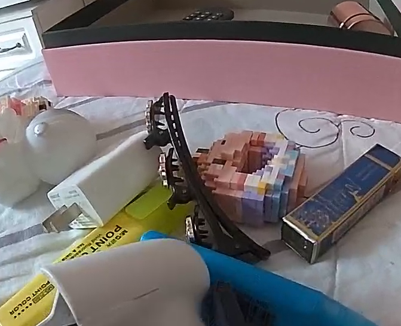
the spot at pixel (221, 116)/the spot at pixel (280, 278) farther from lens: The spot at pixel (221, 116)
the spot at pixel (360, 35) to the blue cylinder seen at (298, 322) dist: 17 centimeters
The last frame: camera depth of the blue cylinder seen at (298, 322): 11 centimeters
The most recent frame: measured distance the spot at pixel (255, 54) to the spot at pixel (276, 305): 16 centimeters
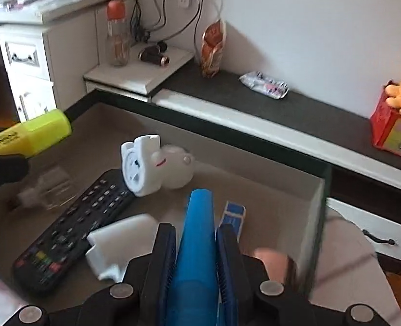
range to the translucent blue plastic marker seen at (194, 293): 8 centimeters
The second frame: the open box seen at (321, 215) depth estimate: 24 centimeters
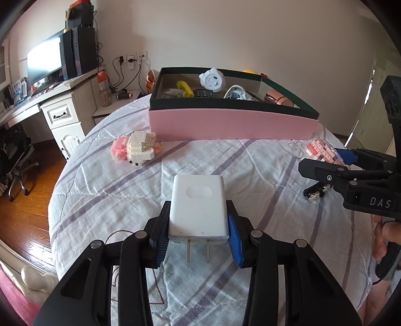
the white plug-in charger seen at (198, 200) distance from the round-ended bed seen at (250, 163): 10 centimeters
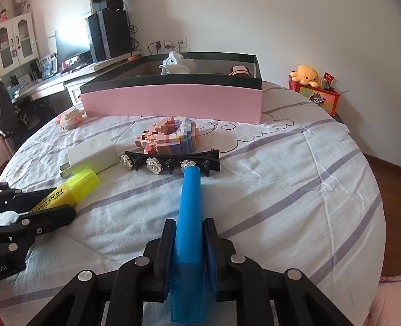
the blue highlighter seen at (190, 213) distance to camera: 10 centimeters
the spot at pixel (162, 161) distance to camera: 16 centimeters
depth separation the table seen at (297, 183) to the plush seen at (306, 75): 76 centimeters
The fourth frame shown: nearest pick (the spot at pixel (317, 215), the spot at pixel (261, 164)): The spot at pixel (317, 215)
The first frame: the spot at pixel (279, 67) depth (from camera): 23 centimeters
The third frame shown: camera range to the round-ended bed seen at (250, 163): 18 centimeters
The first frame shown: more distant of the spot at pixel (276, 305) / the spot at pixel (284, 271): The spot at pixel (284, 271)
